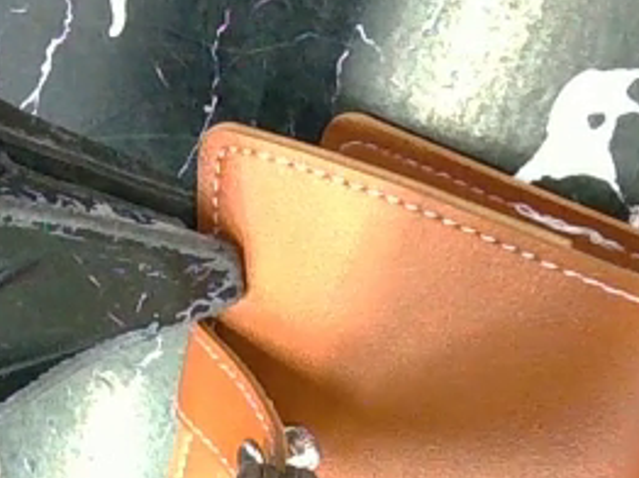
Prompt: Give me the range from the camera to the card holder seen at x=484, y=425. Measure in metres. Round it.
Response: That's 0.14 metres.

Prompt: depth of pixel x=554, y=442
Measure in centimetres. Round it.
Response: Its depth is about 14 centimetres.

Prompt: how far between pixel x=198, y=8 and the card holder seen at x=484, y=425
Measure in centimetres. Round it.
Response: Estimated: 8 centimetres.

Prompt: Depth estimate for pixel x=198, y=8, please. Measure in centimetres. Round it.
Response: Depth: 17 centimetres.

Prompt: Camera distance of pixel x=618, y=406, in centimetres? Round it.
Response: Approximately 13 centimetres.

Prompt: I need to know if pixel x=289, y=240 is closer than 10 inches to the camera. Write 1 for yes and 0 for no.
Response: 1

